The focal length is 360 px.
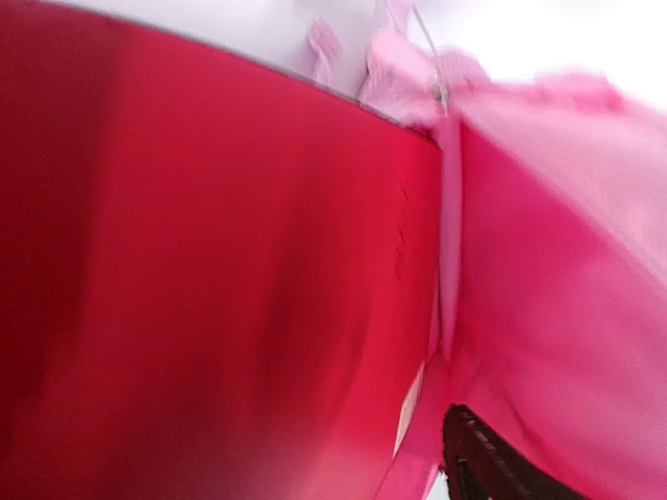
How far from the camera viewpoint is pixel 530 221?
20.1 cm

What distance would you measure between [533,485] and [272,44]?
0.202 metres

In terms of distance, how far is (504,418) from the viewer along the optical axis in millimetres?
206

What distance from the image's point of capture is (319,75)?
0.647 ft

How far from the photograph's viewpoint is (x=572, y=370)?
17.5 centimetres

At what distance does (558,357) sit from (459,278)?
0.299 ft

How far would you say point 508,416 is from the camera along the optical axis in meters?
0.205

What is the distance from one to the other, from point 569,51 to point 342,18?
0.331m

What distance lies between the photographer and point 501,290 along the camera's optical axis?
218 millimetres

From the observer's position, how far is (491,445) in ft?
0.220

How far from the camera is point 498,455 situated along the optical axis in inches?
2.48

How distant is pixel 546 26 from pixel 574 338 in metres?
0.363

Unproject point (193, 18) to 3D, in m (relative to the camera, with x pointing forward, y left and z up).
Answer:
(0.123, 0.056, 0.096)

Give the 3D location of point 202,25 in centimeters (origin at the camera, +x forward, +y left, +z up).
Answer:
(12.8, 5.3, 9.4)

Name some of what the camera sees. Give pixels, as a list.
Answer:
- red book (208, 293)
